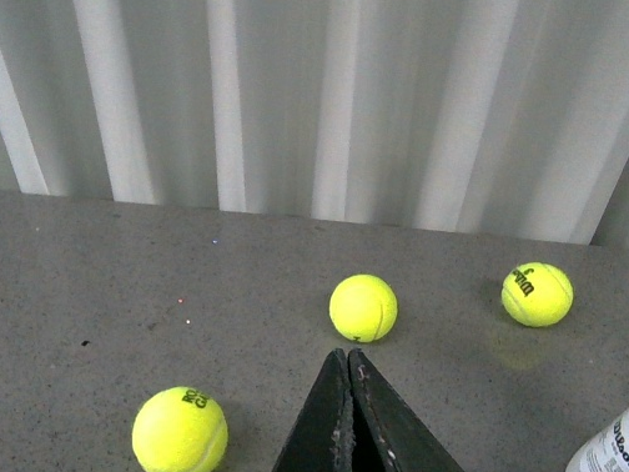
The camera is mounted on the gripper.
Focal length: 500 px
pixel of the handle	not in the image
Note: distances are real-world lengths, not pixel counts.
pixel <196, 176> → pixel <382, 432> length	0.666 metres
